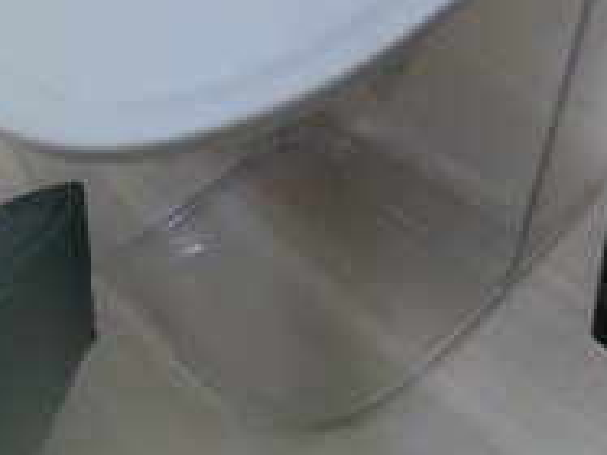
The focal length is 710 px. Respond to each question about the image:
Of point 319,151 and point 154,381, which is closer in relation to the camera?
point 154,381

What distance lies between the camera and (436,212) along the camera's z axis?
208 millimetres

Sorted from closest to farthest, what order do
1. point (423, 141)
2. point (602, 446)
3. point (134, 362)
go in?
point (602, 446), point (134, 362), point (423, 141)

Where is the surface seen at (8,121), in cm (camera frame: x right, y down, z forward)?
(-3.4, -1.2, 8.0)

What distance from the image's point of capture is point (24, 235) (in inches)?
3.14

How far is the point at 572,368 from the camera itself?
0.18 meters

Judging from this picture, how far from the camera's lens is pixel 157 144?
0.272 feet

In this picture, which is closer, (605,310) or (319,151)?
(605,310)

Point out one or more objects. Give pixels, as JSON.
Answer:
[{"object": "clear wall", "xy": [361, 261]}]

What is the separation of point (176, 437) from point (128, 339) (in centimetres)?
3.2

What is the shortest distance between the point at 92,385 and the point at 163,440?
0.086ft

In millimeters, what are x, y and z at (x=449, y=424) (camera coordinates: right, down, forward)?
(34, 46, 172)

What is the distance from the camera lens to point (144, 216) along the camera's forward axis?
219 millimetres

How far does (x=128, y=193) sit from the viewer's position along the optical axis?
0.738ft

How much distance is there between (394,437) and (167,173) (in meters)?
0.11

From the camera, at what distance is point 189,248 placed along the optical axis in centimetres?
21.0

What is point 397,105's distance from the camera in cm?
21.8

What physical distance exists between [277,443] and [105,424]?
0.04 meters
